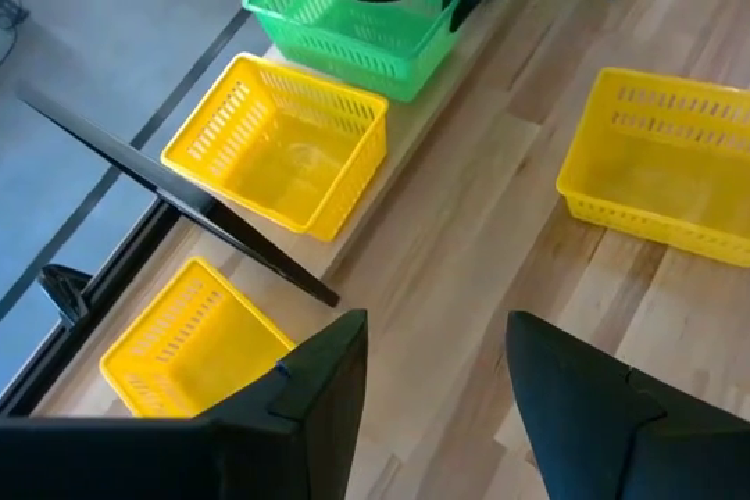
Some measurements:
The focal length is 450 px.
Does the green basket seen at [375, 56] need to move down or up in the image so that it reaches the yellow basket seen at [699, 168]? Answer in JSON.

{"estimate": "down"}

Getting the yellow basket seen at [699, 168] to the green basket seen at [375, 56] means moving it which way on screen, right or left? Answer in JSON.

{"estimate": "left"}

